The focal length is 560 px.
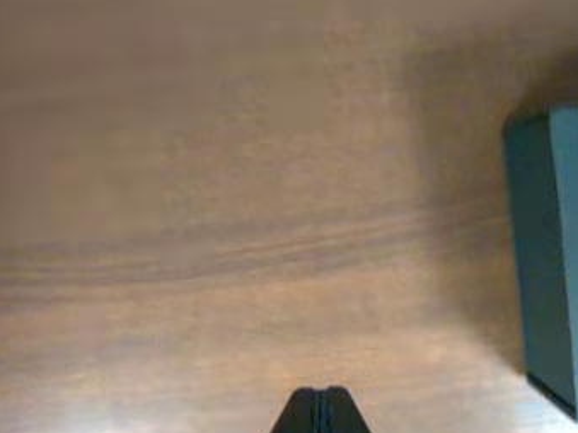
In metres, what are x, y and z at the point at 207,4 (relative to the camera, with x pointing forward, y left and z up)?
(0.396, 0.057, 0.150)

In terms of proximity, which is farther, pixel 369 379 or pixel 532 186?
pixel 369 379

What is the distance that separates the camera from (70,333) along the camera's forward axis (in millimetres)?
407

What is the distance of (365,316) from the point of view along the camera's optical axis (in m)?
0.39

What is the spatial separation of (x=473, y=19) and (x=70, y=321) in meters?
0.36

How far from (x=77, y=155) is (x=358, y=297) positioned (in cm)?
22.4

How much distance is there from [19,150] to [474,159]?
325 mm

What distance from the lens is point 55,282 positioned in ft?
1.34

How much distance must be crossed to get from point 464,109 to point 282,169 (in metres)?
0.14

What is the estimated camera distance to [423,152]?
0.39 m

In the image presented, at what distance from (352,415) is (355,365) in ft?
1.08

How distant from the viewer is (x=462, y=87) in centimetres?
38.6

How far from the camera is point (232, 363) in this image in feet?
1.31

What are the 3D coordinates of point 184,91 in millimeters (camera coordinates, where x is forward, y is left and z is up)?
(398, 73, 89)

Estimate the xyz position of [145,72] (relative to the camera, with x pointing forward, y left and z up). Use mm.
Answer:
(400, 101, 102)

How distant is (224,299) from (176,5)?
21.1 cm

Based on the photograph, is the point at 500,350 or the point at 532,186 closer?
the point at 532,186

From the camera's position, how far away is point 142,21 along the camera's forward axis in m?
0.40

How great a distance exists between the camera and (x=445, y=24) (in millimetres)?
386

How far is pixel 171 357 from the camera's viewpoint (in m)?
0.40

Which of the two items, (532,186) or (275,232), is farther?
(275,232)
